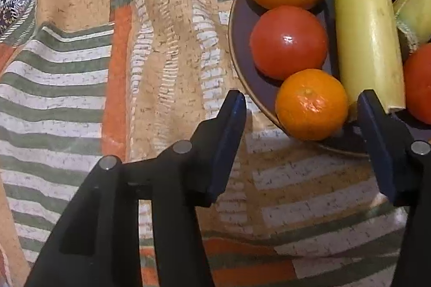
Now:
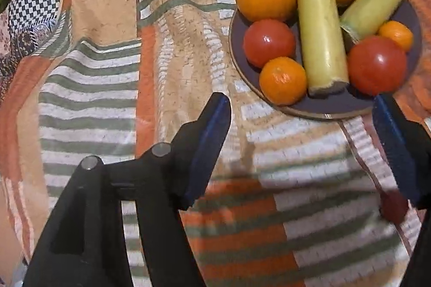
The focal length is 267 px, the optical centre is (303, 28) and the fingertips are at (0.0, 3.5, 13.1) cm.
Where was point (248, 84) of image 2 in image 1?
[255, 101]
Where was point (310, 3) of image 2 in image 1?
out of view
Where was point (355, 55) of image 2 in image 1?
[415, 67]
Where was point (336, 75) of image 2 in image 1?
[392, 98]
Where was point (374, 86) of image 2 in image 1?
out of view
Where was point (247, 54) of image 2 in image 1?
[256, 57]
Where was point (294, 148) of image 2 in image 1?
[321, 196]
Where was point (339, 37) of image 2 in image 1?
[396, 40]
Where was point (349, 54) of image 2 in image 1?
[406, 66]
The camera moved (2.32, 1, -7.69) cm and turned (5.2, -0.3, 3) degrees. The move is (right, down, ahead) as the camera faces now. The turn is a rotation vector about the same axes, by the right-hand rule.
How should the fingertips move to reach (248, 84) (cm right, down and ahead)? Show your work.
Same point in image 1: (255, 101)
Lens distortion: small
With the camera's turn undone = (255, 101) rotated by (-5.2, 0.3, -3) degrees = (260, 130)
Shift in y = 130 - 84 = 46 px
Pixels from centre = 130 - 28 = 102 px
Depth = (focal length × move down - pixels from centre × move ahead) / shift = (267 × 1 - 102 × (-7.69)) / 46 = (267 - (-784.38)) / 46 = 1051.38 / 46 = 22.9 cm
Right of the camera ≈ -4.8 cm
Down from the camera ≈ 4.9 cm
From the fingertips = (right, down, depth) - fingertips = (-4.8, 4.9, 22.9) - (0.0, 3.5, 13.1) = (-4.8, 1.4, 9.8) cm
Between the fingers? no
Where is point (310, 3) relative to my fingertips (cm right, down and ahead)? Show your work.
Same point in image 1: out of view, so can't triangulate
Depth ≈ 22.5 cm
Right of the camera = (x - centre x) × depth / focal length = (310 - 303) × 22.5 / 267 = 0.6 cm
Down from the camera = (y - centre y) × depth / focal length = (3 - 28) × 22.5 / 267 = -2.1 cm
From the fingertips = (right, down, depth) - fingertips = (0.6, -2.1, 22.5) - (0.0, 3.5, 13.1) = (0.6, -5.6, 9.4) cm
Between the fingers? no
